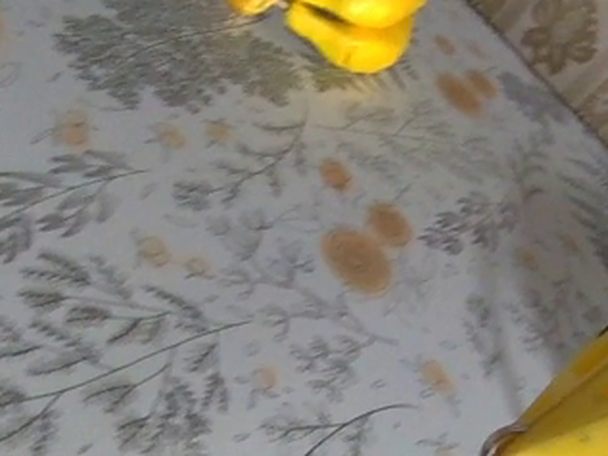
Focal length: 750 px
Depth of the spot at pixel (190, 435) from the viewer (cm)? A rough figure will do.
Approximately 26 cm.
How far away does the spot at pixel (534, 330) sit from the point where this was shot (cm)? A rough figure will do.
Around 41 cm.
Can you tell me whether the spot at pixel (221, 133) or the spot at pixel (254, 284) is closer to the camera?
Looks like the spot at pixel (254, 284).
Which of these is closer to the viewer: the spot at pixel (188, 112) or the spot at pixel (68, 445)?
The spot at pixel (68, 445), it seems.
Based on this photo, what's the distance between the spot at pixel (292, 165) and the spot at pixel (68, 445) (cm)? A rough figure will do.
Around 20 cm, point to point.
Tell me how far into the scene the spot at pixel (292, 165) sits, measured from the camera. Use cm. A rough figure will do.
It's roughly 39 cm from the lens.
Measure how far the spot at pixel (188, 112) and the spot at pixel (254, 284) are from each other. Use cm. A rough figure will do.
Somewhere around 10 cm.
